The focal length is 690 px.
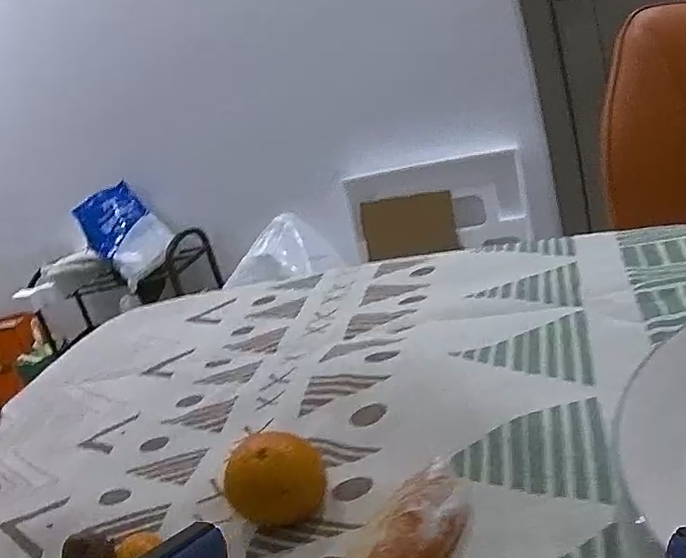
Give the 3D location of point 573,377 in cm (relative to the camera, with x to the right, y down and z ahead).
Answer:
(10.6, 4.5, 30.3)

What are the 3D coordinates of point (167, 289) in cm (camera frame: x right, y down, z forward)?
(-51.9, 2.1, 199.5)

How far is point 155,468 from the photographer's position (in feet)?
1.099

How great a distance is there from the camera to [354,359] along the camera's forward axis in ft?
1.210

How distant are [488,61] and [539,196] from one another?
35.7cm

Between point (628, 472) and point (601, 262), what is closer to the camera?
point (628, 472)

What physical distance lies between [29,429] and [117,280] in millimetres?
1649

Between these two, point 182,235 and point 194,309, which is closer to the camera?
point 194,309

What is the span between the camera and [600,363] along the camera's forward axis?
1.001 ft

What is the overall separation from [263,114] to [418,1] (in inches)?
19.89

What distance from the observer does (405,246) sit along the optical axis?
1750 mm

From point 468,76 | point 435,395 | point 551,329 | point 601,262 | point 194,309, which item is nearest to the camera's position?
point 435,395

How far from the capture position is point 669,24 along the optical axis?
0.623 m

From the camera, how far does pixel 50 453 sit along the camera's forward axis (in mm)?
396

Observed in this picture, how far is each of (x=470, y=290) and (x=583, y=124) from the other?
4.147 feet

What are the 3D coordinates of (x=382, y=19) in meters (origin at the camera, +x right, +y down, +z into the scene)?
(0.080, -0.636, 1.605)

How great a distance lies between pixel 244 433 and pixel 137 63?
69.11 inches

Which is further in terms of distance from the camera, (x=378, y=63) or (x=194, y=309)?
(x=378, y=63)

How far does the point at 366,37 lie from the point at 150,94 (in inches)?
25.75

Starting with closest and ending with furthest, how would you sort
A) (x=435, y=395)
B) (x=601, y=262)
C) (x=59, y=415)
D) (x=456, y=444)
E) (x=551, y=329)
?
(x=456, y=444) < (x=435, y=395) < (x=551, y=329) < (x=601, y=262) < (x=59, y=415)

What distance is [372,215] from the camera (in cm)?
175.3

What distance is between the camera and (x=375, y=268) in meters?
0.524

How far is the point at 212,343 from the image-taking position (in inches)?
18.94
